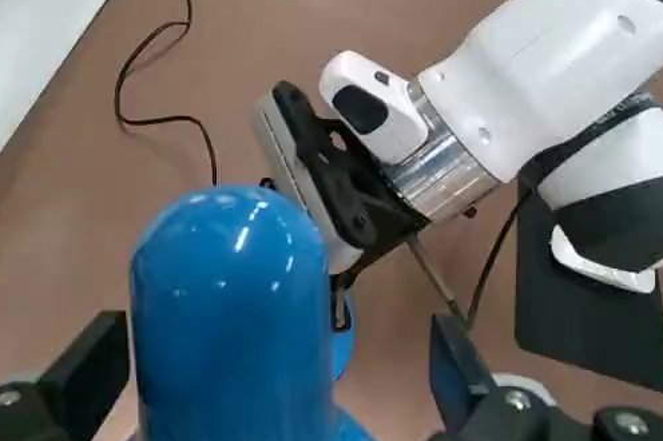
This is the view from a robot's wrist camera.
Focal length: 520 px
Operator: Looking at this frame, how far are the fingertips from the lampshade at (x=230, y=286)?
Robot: From the fingertips, the distance to the lampshade at (x=230, y=286) comes to 4.6 cm.
